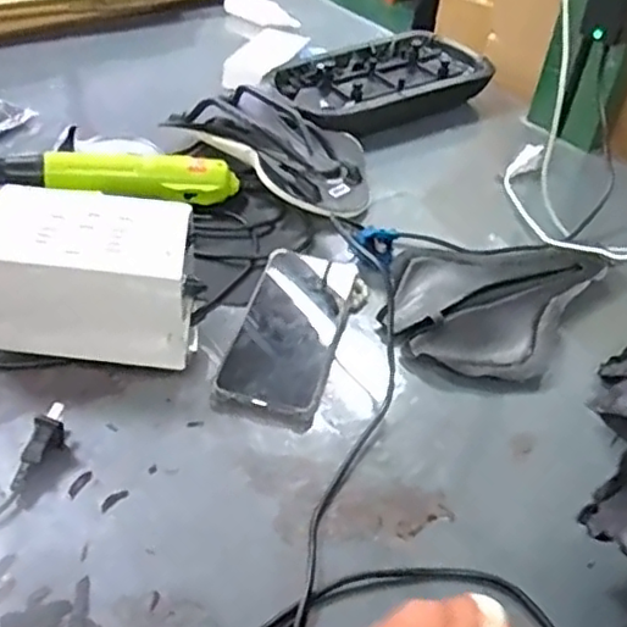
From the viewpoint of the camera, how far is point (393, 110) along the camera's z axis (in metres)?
0.84

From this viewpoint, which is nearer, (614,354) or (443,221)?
(614,354)

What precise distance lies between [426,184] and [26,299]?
1.468 ft

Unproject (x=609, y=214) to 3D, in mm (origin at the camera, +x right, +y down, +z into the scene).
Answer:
(301, -100, 766)

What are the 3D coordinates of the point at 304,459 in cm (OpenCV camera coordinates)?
(-0.7, 10.2, 50.9)

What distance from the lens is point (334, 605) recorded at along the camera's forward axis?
0.43 metres

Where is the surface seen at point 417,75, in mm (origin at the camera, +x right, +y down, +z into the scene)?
(132, -303, 957)

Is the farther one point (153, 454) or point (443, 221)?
point (443, 221)

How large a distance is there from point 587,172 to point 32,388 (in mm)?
644

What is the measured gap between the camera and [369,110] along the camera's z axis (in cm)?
82.2

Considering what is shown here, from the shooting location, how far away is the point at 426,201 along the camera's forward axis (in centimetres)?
78.7

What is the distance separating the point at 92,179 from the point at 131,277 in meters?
0.23

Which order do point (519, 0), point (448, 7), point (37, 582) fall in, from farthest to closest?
point (448, 7), point (519, 0), point (37, 582)

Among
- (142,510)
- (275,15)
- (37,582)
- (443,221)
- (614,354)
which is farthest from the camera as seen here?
(275,15)

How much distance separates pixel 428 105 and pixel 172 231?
0.44 m

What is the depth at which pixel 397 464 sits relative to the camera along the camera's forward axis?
1.664ft

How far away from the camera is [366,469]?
50.3 cm

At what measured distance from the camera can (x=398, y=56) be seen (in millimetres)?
961

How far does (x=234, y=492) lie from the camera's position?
48.4 centimetres

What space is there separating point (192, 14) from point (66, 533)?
2.938 feet

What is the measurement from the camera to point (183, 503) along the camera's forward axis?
475 mm

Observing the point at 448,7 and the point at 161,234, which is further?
the point at 448,7

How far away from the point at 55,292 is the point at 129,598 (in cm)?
21.9
